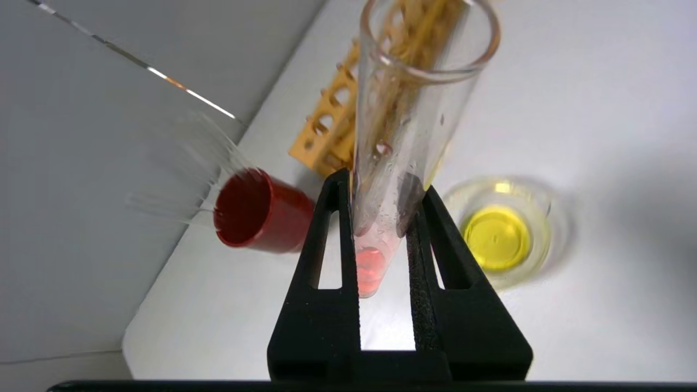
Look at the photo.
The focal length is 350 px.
Q: At what distance from the camera does the point at (657,167) appear? Give it in cm. Digits only.
A: 26.5
Q: Estimate depth: the point at (264,311). Give it in cm. Digits only.
A: 41.2
Q: depth from camera for the point at (38,190)
Give it in cm. Digits only.
A: 38.1
Q: How far away does the point at (531,138) sit from the point where this was shot? Give it in cm. Digits only.
A: 31.6
Q: In this photo, does the point at (319,354) lie less than 2.9 cm from the point the shot was taken from?
A: no
Q: Identify the one closer to the camera: the point at (32,336) or the point at (535,330).
A: point at (535,330)
